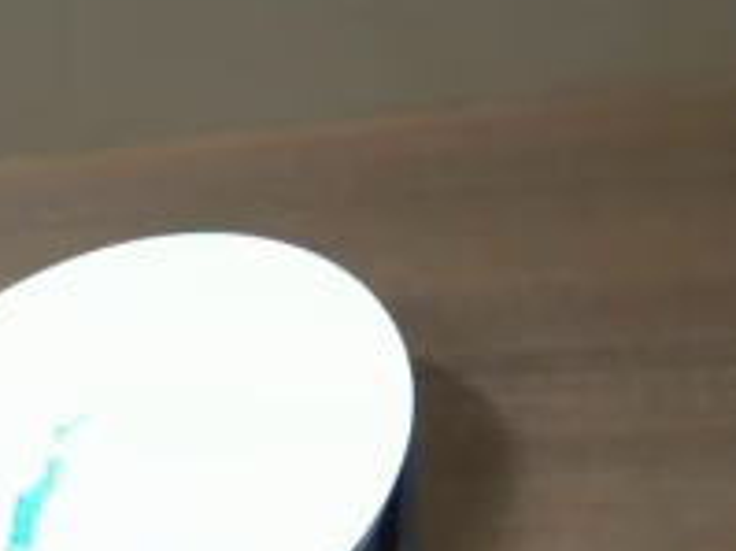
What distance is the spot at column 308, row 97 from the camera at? About 62.7 cm
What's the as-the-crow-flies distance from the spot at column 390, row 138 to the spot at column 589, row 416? About 23.7 cm
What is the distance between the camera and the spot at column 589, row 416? About 40.1 cm
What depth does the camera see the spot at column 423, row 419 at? About 41.3 cm
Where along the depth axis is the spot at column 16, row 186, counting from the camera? About 62.5 cm
